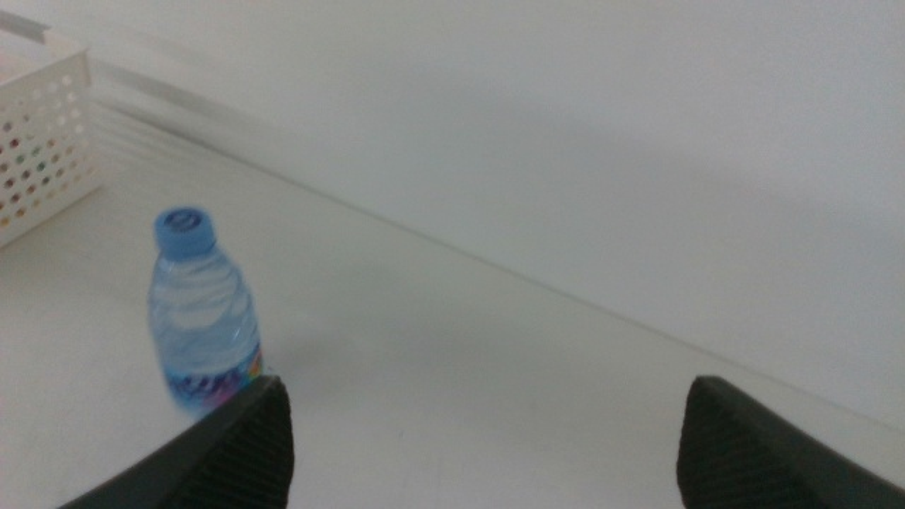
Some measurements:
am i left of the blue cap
nope
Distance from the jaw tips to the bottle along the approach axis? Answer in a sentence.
The forward distance from the fingertips along the gripper's axis to the bottle is 239 mm.
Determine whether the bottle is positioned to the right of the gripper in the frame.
nope
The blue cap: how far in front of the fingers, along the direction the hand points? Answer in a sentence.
In the pointing direction, the distance still to close between the jaws and the blue cap is 231 mm.
